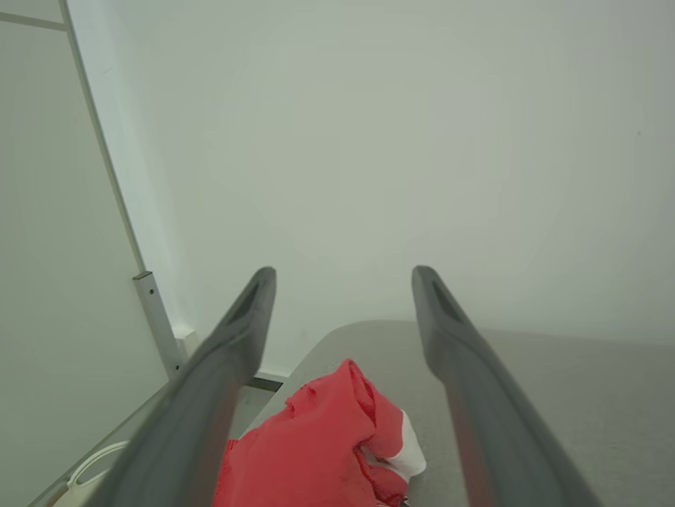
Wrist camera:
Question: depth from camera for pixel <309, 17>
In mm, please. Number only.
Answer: 589

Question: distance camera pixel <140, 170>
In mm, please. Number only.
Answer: 855

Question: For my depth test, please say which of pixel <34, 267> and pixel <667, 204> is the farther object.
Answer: pixel <34, 267>

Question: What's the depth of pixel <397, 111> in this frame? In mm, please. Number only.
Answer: 581

